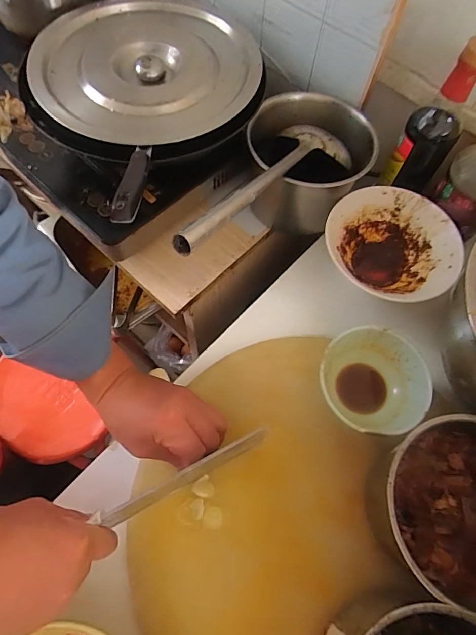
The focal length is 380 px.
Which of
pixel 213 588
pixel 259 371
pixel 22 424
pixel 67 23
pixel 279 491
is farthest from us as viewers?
pixel 22 424

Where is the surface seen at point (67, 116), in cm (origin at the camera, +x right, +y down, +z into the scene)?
(-20.2, -23.7, 45.1)

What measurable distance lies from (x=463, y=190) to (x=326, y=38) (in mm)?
262

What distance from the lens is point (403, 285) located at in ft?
1.68

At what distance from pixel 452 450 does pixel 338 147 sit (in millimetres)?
390

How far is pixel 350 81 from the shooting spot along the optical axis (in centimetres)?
52.3

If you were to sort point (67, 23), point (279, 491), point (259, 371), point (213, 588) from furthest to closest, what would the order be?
point (67, 23) > point (259, 371) > point (279, 491) > point (213, 588)

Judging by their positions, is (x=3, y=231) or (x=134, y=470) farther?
(x=134, y=470)

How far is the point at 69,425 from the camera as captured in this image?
0.72 metres

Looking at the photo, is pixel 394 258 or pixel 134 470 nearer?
pixel 134 470

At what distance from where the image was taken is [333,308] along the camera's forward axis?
0.50 metres

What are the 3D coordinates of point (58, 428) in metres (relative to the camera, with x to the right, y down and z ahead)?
(-0.336, 0.208, 0.714)

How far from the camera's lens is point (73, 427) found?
71.7cm

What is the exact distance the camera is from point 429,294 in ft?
1.49

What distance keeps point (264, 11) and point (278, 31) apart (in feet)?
0.11

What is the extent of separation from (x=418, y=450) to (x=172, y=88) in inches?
19.64

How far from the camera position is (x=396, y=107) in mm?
539

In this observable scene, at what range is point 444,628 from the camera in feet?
1.03

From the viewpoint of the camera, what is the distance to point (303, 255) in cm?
55.1

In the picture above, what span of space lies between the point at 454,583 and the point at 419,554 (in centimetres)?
4.1

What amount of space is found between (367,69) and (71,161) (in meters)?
0.41

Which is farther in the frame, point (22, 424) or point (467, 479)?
point (22, 424)

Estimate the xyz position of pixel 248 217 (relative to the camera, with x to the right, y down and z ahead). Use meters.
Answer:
(0.016, -0.151, 0.575)
